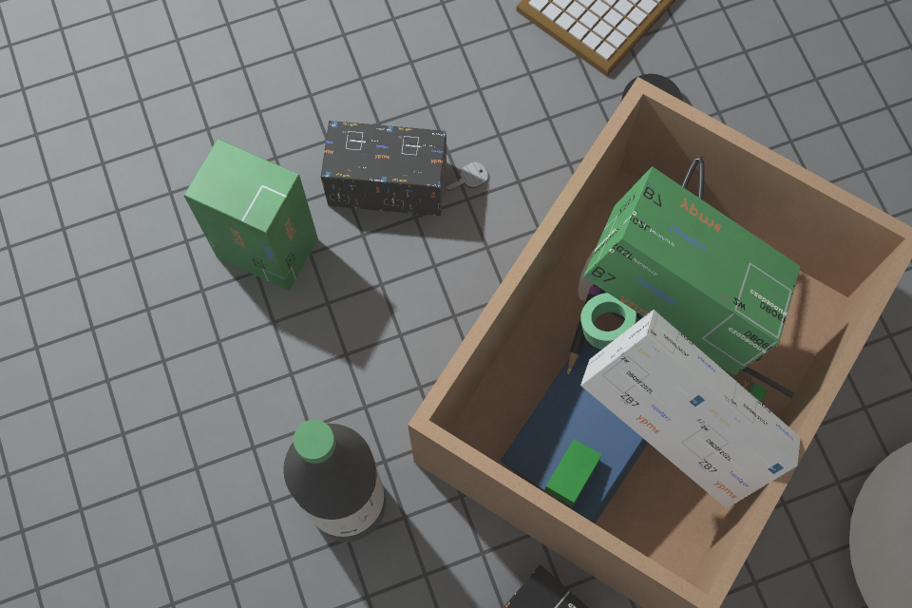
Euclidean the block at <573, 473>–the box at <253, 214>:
0.38 m
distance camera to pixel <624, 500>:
1.18 m
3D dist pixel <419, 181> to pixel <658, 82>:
0.30 m
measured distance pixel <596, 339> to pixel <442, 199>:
0.26 m
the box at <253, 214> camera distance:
1.10 m
